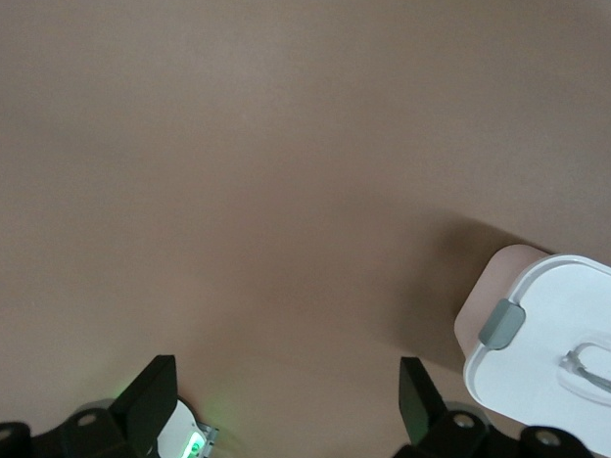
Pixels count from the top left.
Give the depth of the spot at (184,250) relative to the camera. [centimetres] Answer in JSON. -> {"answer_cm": 64}
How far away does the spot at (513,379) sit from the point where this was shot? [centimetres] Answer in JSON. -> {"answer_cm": 49}
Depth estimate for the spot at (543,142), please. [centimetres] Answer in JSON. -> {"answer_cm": 56}
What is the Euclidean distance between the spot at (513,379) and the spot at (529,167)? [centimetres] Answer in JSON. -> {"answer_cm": 31}
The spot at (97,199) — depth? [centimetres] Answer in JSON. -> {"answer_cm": 63}
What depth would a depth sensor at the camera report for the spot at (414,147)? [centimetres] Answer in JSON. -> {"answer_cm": 58}
